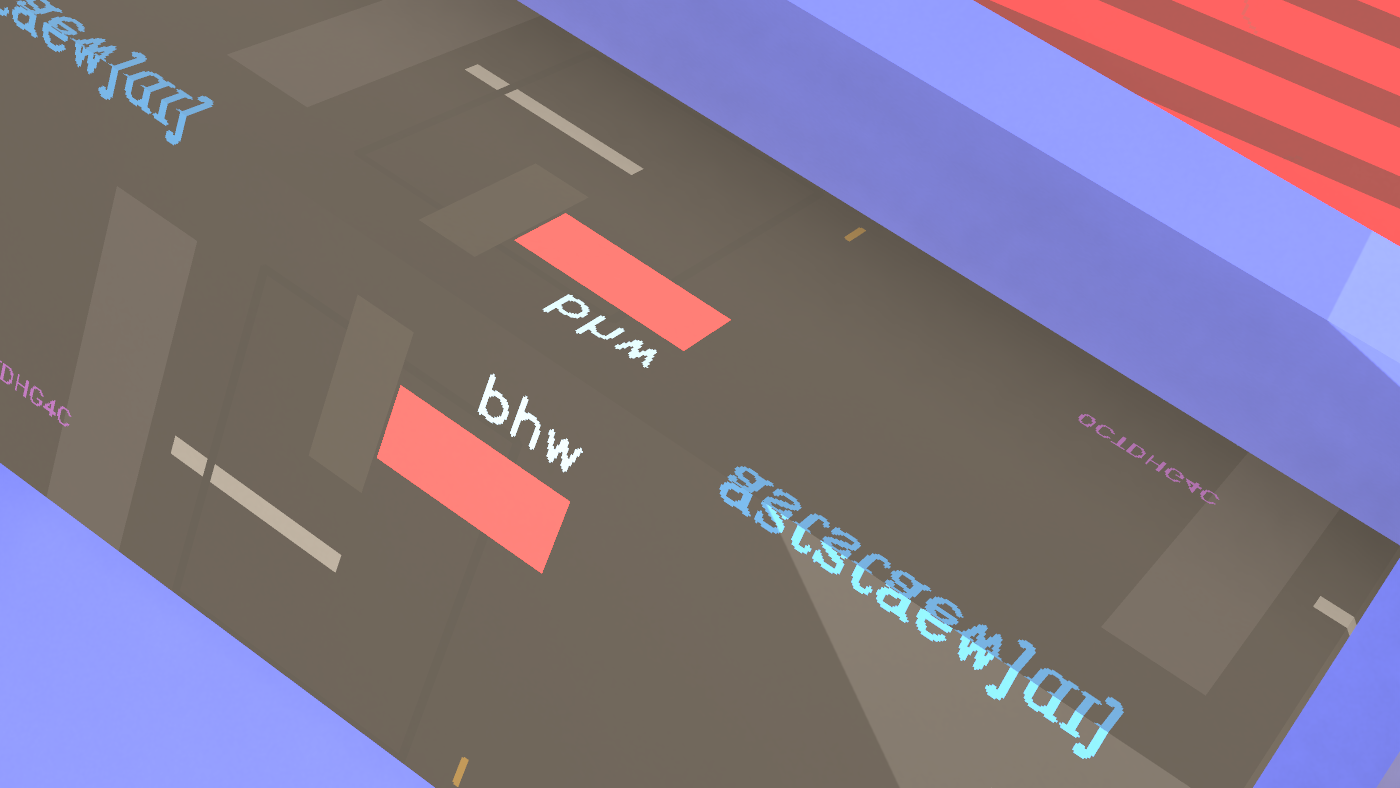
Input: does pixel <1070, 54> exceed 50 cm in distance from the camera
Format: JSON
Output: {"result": false}
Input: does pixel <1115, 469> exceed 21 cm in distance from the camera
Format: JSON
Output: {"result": true}
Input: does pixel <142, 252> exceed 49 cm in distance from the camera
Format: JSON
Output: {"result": false}
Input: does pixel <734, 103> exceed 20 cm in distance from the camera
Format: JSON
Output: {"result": true}
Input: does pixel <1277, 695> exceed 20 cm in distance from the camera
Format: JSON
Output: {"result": true}
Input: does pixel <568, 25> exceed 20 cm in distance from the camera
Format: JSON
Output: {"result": true}
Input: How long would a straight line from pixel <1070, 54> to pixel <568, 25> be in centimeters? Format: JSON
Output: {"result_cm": 8.6}
